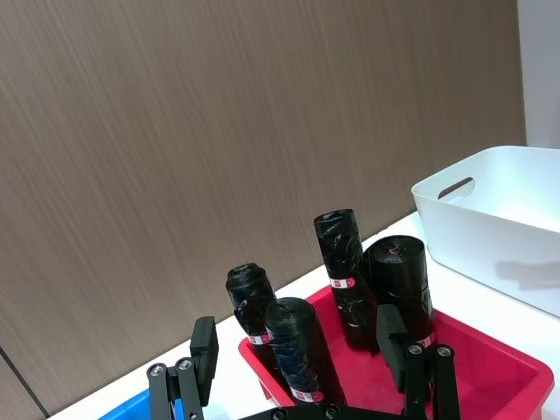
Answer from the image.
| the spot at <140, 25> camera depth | 0.475 metres |
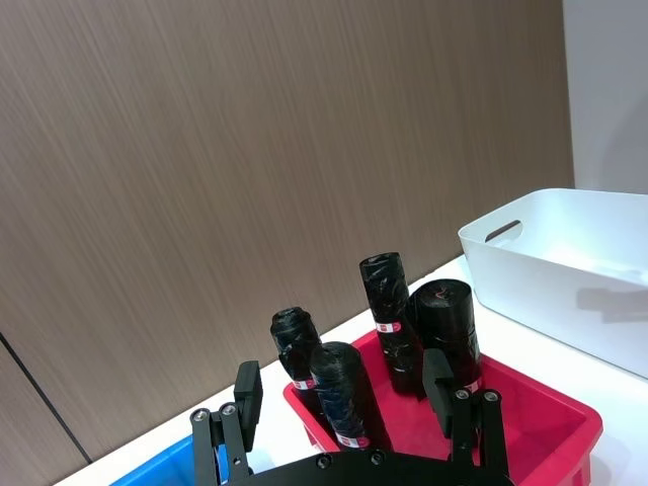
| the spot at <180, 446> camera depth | 0.394 metres |
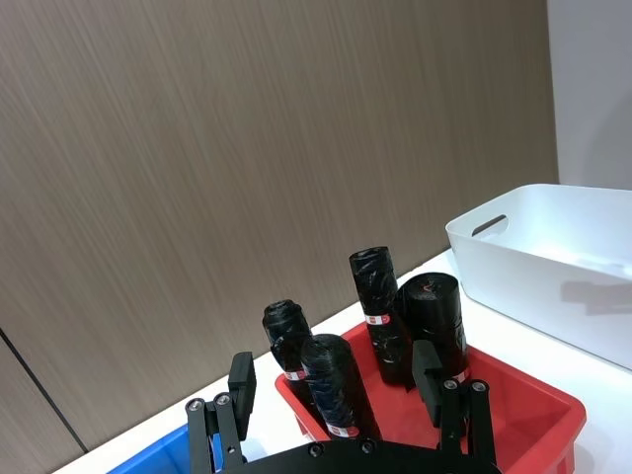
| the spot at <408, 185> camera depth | 0.677 metres |
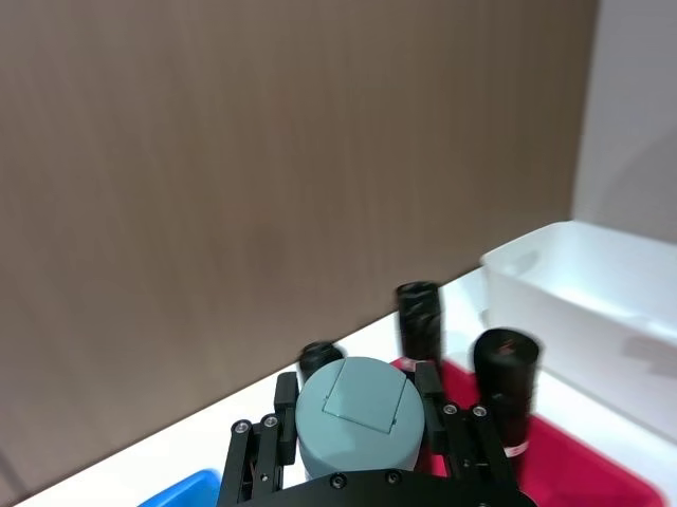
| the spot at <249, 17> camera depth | 0.417 metres |
